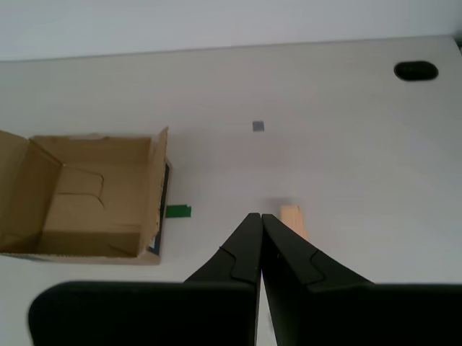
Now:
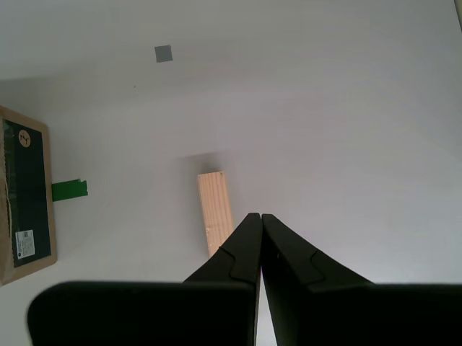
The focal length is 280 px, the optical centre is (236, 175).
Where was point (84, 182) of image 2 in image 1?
[190, 207]
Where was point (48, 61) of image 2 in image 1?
[178, 125]
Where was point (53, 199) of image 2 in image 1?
[165, 216]
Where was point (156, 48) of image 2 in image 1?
[253, 123]
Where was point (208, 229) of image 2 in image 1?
hidden
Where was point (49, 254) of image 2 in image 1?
[158, 254]
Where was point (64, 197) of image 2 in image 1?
[173, 216]
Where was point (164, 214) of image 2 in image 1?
hidden
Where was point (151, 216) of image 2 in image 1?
hidden
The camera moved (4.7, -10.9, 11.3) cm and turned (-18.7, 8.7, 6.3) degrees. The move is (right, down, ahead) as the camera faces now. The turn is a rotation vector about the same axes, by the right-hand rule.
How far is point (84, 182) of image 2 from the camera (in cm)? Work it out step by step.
Match in image 1: (190, 207)
Lens distortion: small
Corrected for the turn = (190, 207) rotated by (18.7, -8.7, -6.3) degrees = (142, 122)
Shift in y = 122 - 182 = -60 px
Pixels from centre = 122 - 175 = -53 px
Depth = (focal length * move down - pixels from centre * move ahead) / shift = (280 * (-10.9) - (-53) * 11.3) / (-60) = (-3052 - (-598.9)) / (-60) = -2453.1 / (-60) = 40.9 cm
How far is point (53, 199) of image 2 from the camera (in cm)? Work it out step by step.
Match in image 1: (165, 216)
Lens distortion: small
Corrected for the turn = (165, 216) rotated by (18.7, -8.7, -6.3) degrees = (117, 134)
Shift in y = 134 - 199 = -65 px
Pixels from centre = 134 - 175 = -41 px
Depth = (focal length * move down - pixels from centre * move ahead) / shift = (280 * (-10.9) - (-41) * 11.3) / (-65) = (-3052 - (-463.3)) / (-65) = -2588.7 / (-65) = 39.8 cm
